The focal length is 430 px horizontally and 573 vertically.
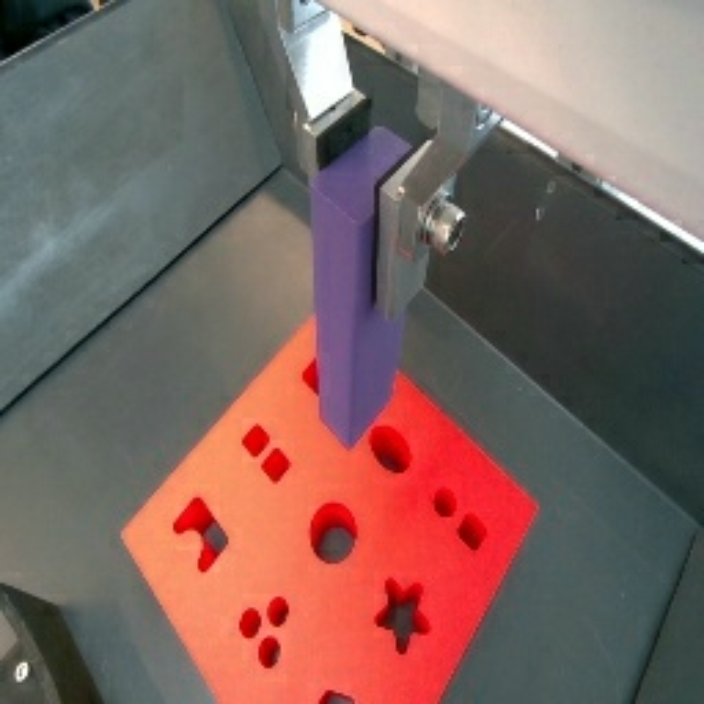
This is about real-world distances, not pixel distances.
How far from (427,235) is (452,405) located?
0.318 meters

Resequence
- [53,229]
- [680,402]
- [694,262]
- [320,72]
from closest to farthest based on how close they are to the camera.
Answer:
[320,72] < [694,262] < [680,402] < [53,229]

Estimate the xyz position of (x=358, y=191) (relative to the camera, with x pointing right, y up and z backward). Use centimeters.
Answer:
(0.4, 3.6, -12.9)

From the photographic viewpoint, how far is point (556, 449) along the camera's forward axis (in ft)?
1.302

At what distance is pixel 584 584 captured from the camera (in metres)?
0.348

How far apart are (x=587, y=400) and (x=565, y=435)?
0.104ft

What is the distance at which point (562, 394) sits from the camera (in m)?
0.412

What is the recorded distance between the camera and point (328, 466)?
345 mm

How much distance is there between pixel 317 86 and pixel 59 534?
397 millimetres

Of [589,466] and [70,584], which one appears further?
[589,466]

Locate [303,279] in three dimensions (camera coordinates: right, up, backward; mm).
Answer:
(-46, 62, -493)

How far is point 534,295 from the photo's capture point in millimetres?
396

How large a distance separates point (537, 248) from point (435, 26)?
0.343 meters

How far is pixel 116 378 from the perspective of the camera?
17.53 inches

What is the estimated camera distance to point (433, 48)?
7.7cm

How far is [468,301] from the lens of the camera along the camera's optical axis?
447 millimetres

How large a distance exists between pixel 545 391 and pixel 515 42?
15.79 inches

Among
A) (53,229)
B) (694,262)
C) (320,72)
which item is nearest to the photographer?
(320,72)

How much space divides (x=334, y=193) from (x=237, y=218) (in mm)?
439

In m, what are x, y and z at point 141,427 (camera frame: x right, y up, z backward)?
(-0.199, -0.056, -0.420)

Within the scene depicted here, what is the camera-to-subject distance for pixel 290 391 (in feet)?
1.230

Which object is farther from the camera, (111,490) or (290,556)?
(111,490)
